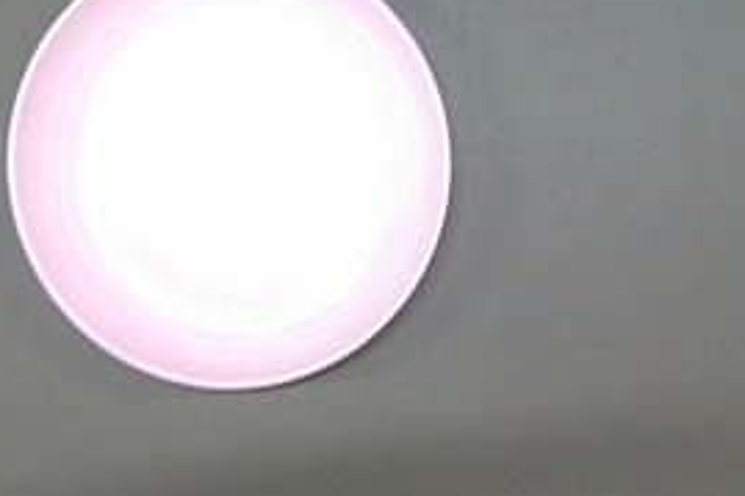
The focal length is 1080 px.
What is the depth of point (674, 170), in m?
0.493
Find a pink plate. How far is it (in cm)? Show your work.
Location: (231, 134)
Endpoints: (72, 5), (387, 320)
Size in pixels = √((387 - 72)² + (320 - 5)²) = 445 px
Actual size ≈ 19.5 cm
Distance = focal length × actual size / size in pixels = 1080 × 19.5 / 445 = 47.3 cm
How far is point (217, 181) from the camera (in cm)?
49.1
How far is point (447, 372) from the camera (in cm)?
50.7
